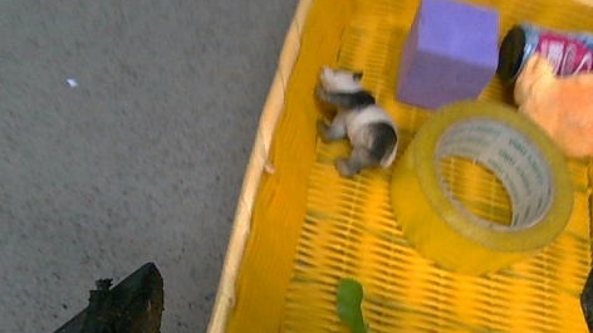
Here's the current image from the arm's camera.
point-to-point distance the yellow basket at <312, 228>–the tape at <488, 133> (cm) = 13.9
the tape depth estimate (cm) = 34.9
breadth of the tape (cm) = 11.8
